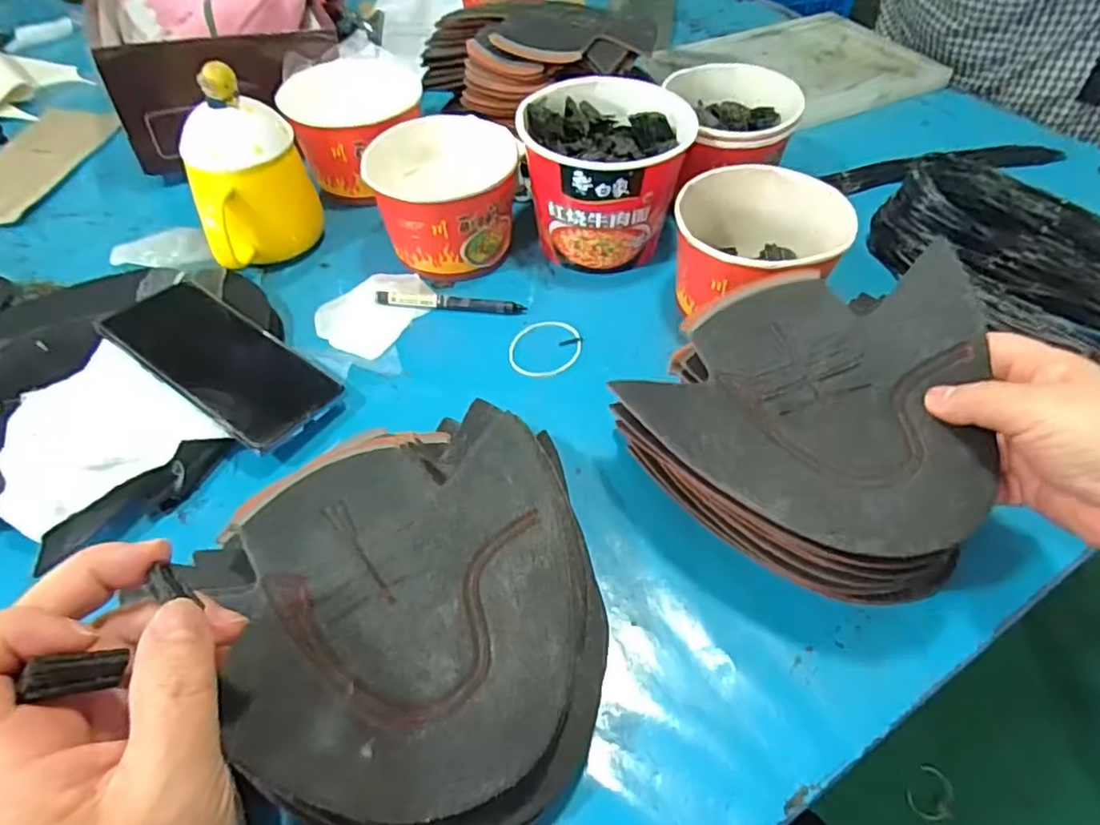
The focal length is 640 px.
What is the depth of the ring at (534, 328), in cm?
47.0
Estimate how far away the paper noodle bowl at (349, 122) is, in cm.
57.2
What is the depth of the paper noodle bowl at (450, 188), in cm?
51.4
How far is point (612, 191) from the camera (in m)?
0.47
